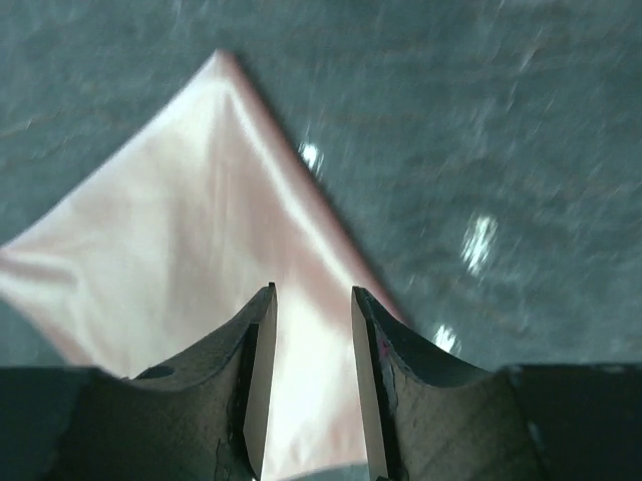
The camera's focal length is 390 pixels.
What's the z-distance of the spot at 561,134 from the camera (cm)? Round it. Just the number. 19
Which is closer: the spot at 80,344, the spot at 521,39? spot at 521,39
Camera-to-spot at 431,348 range (cm)? Round it. Just the number. 9
Straight-line distance, the spot at 80,344 to the spot at 561,134 (cm)? Round it. Just the number. 35
what's the real distance the spot at 358,160 to the spot at 31,310
[cm] Round it. Just the number. 29
In this picture, how far from the camera is the spot at 343,409 (cm)? Round it. Just the number. 25
Camera-wise, the spot at 31,310 or the spot at 358,160, which is closer? spot at 358,160
Can you estimate how far the spot at 521,39 is from the spot at 431,348 (cm)? Round it. Just the number. 17
